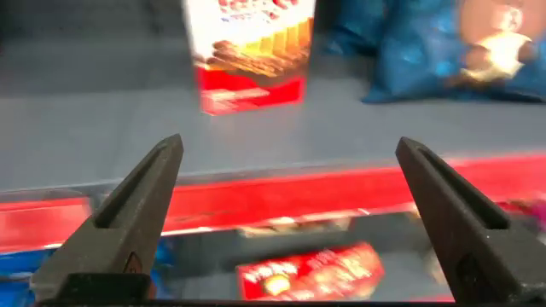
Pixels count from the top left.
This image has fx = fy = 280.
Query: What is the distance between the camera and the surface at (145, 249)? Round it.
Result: 0.08 meters from the camera.
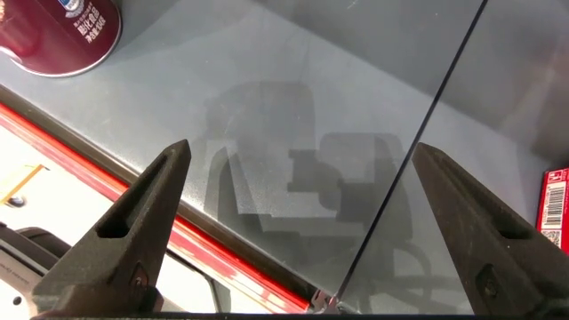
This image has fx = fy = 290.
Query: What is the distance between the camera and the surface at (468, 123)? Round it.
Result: 0.18 meters from the camera.
